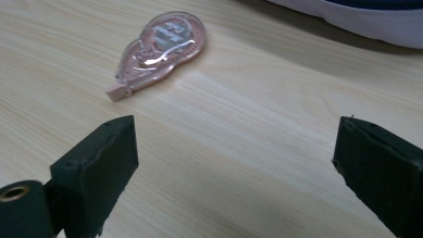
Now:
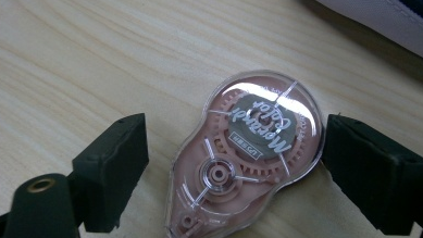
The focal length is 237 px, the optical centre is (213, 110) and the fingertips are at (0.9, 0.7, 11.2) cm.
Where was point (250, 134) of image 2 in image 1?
[162, 35]
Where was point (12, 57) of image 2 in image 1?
[36, 25]
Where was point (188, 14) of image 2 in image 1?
out of view
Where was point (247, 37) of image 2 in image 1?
[174, 4]
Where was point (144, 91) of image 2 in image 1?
[111, 33]
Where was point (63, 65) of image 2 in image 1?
[66, 26]
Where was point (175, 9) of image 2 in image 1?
out of view
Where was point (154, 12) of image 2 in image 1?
out of view
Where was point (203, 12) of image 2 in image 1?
out of view
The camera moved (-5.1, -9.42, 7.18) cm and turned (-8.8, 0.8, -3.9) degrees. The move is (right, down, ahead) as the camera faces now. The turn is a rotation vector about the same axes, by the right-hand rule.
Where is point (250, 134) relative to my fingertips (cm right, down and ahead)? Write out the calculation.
Same point in image 1: (162, 35)
Lens distortion: small
Without the rotation = (162, 35) rotated by (8.8, -0.8, 3.9) degrees = (162, -11)
Disparity in y = -11 − 134 = -145 px
Pixels from centre = -11 − 110 = -121 px
Depth = (focal length × move down − pixels from centre × move ahead) ÷ disparity = (237 × (-9.42) − (-121) × 7.18) ÷ (-145) = (-2232.54 − (-868.78)) ÷ (-145) = -1363.76 ÷ (-145) = 9.4 cm
Right of the camera = (x − centre x) × depth ÷ focal length = (250 − 213) × 9.4 ÷ 237 = 1.5 cm
Down from the camera = (y − centre y) × depth ÷ focal length = (134 − 110) × 9.4 ÷ 237 = 1.0 cm
Offset = (right, down, depth) − fingertips = (1.5, 1.0, 9.4) − (0.9, 0.7, 11.2) = (0.6, 0.3, -1.8) cm
Would closing now pinch that exact spot? yes
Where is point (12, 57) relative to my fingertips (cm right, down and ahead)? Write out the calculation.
Same point in image 1: (36, 25)
Lens distortion: small
Without the rotation = (36, 25) rotated by (8.8, -0.8, 3.9) degrees = (25, -34)
Disparity in y = -34 − 57 = -91 px
Pixels from centre = -34 − 110 = -144 px
Depth = (focal length × move down − pixels from centre × move ahead) ÷ disparity = (237 × (-9.42) − (-144) × 7.18) ÷ (-91) = (-2232.54 − (-1033.92)) ÷ (-91) = -1198.62 ÷ (-91) = 13.2 cm
Right of the camera = (x − centre x) × depth ÷ focal length = (12 − 213) × 13.2 ÷ 237 = -11.2 cm
Down from the camera = (y − centre y) × depth ÷ focal length = (57 − 110) × 13.2 ÷ 237 = -3.0 cm
Offset = (right, down, depth) − fingertips = (-11.2, -3.0, 13.2) − (0.9, 0.7, 11.2) = (-12.1, -3.7, 2.0) cm
Would closing now pinch that exact spot? no
